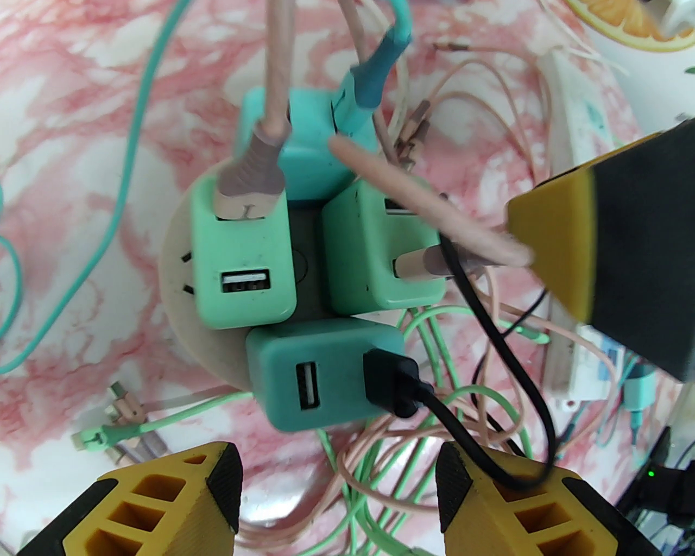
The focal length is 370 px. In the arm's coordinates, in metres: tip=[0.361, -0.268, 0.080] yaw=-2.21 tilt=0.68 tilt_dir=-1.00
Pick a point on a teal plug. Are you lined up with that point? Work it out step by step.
Teal plug: pixel (325, 374)
Where the gripper would land if lowered straight down: (273, 403)
Error right in the image ≈ 0.001 m
Error up in the image ≈ 0.021 m
Image right, in the arm's axes = (cos(yaw), sin(yaw)) = (cos(-2.21), sin(-2.21)) = (-0.597, -0.803)
Image up, in the arm's axes = (-sin(yaw), cos(yaw)) = (0.803, -0.597)
Move = error right × image right + error up × image up = 0.001 × (-0.597, -0.803) + 0.021 × (0.803, -0.597) = (0.016, -0.013) m
Target = tip + move = (0.361, -0.268) + (0.016, -0.013) = (0.377, -0.281) m
Length of the move = √(0.016² + (-0.013)²) = 0.021 m
Lined up (within 0.02 m)? 0.021 ≥ 0.02, so no
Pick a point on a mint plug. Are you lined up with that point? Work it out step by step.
Mint plug: pixel (380, 249)
Where the gripper would land if lowered straight down: (273, 403)
Error right in the image ≈ 0.017 m
Error up in the image ≈ 0.055 m
Image right, in the arm's axes = (cos(yaw), sin(yaw)) = (cos(-2.21), sin(-2.21)) = (-0.597, -0.803)
Image up, in the arm's axes = (-sin(yaw), cos(yaw)) = (0.803, -0.597)
Move = error right × image right + error up × image up = 0.017 × (-0.597, -0.803) + 0.055 × (0.803, -0.597) = (0.034, -0.046) m
Target = tip + move = (0.361, -0.268) + (0.034, -0.046) = (0.395, -0.314) m
Length of the move = √(0.034² + (-0.046)²) = 0.057 m
Lined up (within 0.02 m)? 0.057 ≥ 0.02, so no
